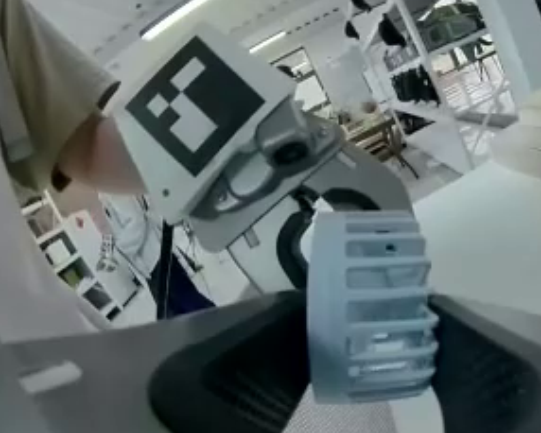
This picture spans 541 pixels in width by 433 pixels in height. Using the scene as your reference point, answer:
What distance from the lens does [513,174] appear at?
1.155 feet

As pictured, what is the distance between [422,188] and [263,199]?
2367mm

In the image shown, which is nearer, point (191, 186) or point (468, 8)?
point (191, 186)

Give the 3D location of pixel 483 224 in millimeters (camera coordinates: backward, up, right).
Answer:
(-327, -24, 292)

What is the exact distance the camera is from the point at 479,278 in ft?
0.884

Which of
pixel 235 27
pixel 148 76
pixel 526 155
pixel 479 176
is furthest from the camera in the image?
pixel 235 27

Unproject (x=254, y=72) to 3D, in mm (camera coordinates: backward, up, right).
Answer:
(-139, 72, -12)

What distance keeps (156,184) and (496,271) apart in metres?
0.336

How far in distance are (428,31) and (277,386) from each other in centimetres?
184.3

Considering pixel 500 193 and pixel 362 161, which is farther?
pixel 500 193

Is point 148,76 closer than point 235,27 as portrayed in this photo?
Yes

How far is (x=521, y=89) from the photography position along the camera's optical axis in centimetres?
102.0

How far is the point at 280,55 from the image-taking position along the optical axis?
484.5 centimetres

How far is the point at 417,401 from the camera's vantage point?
214mm

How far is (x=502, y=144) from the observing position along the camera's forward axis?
0.358 metres

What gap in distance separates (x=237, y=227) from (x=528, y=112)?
0.470 meters

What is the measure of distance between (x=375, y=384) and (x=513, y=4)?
1.720 metres

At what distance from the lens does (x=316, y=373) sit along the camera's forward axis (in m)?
0.089

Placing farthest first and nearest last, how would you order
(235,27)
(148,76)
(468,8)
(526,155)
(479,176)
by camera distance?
1. (235,27)
2. (468,8)
3. (479,176)
4. (526,155)
5. (148,76)

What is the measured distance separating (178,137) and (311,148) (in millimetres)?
68

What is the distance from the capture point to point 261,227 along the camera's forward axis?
0.171 m

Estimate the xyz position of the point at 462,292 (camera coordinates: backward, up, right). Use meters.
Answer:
(-0.275, -0.097, 0.207)

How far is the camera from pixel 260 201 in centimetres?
16.8
